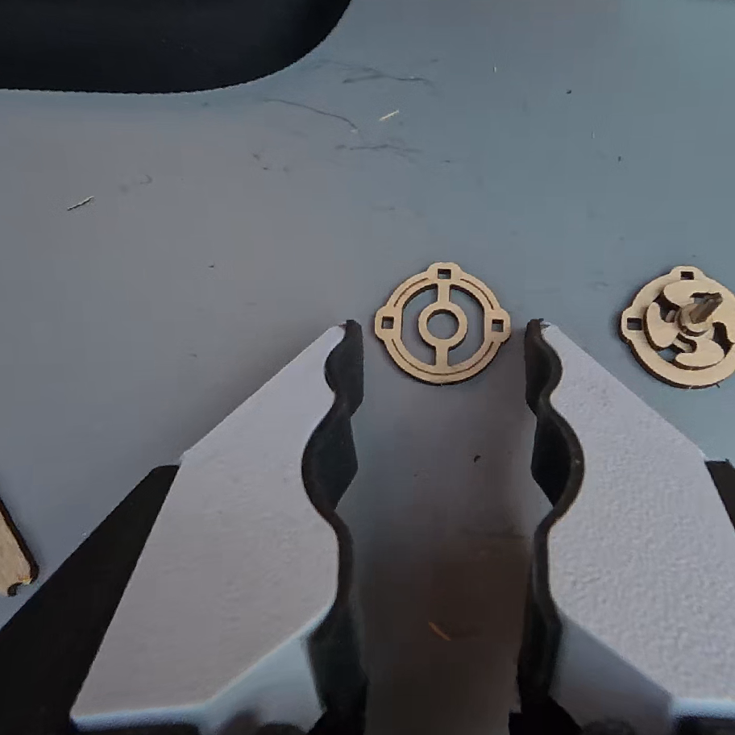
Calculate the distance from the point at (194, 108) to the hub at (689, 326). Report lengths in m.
Approx. 0.140m
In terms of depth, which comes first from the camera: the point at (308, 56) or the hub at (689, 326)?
The hub at (689, 326)
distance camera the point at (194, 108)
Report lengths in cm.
Approx. 18.4cm
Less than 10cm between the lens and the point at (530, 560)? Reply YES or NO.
NO
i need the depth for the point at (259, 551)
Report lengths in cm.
Approx. 8.2cm
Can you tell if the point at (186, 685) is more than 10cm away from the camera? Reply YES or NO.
NO
